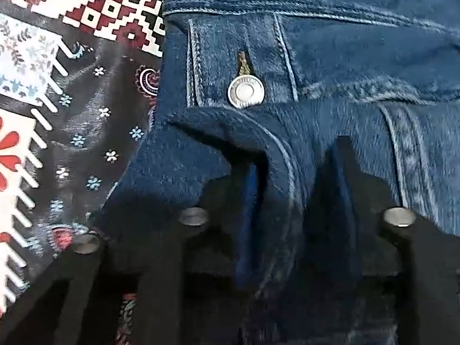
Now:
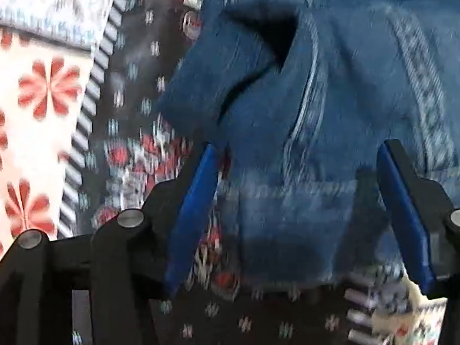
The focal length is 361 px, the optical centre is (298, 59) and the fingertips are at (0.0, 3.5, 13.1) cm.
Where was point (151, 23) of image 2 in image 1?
[101, 76]
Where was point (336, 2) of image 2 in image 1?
[324, 71]
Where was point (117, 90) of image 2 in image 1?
[61, 161]
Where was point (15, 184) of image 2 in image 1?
out of view
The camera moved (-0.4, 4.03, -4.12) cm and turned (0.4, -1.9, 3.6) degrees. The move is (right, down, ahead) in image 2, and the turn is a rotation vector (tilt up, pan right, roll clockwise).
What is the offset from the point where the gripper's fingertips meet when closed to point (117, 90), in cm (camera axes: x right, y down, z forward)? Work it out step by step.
In image 1: (61, 161)
Lens distortion: too large to triangulate
Depth by eye ~ 18.9 cm
Right of the camera ~ -10.4 cm
Down from the camera ~ 1.7 cm
From the fingertips = (right, down, depth) - fingertips = (-10.4, 1.7, 18.9) - (0.0, 3.5, 13.1) = (-10.4, -1.8, 5.8) cm
Between the fingers? no
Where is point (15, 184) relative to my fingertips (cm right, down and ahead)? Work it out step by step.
In image 1: out of view, so can't triangulate
Depth by eye ~ 14.0 cm
Right of the camera ~ -15.1 cm
Down from the camera ~ 6.6 cm
From the fingertips = (right, down, depth) - fingertips = (-15.1, 6.6, 14.0) - (0.0, 3.5, 13.1) = (-15.1, 3.1, 0.9) cm
Between the fingers? no
